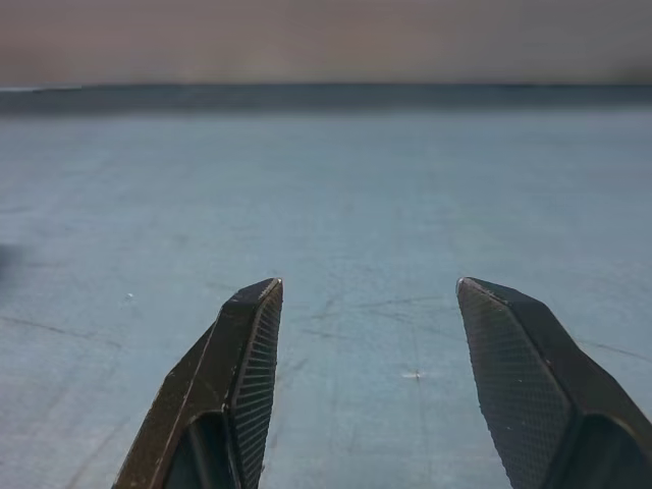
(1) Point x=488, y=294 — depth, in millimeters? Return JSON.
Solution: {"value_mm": 89}
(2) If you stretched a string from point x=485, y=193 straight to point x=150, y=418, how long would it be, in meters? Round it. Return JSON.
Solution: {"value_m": 0.33}
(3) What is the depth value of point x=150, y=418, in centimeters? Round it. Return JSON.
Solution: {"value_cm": 6}
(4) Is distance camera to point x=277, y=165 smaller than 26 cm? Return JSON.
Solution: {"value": false}
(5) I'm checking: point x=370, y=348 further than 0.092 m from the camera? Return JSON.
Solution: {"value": true}
